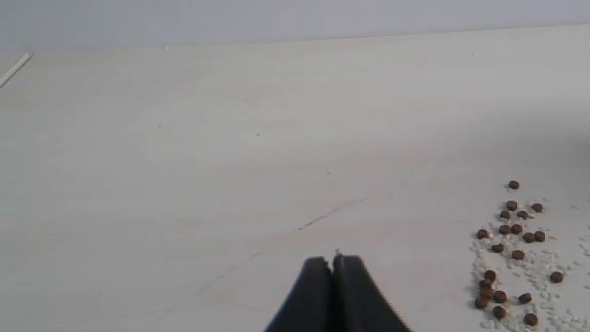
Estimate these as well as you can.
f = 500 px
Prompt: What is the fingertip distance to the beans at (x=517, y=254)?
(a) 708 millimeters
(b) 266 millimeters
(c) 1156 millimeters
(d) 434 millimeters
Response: b

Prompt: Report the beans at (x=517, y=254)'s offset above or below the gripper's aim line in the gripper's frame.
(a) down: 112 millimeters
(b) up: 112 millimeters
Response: a

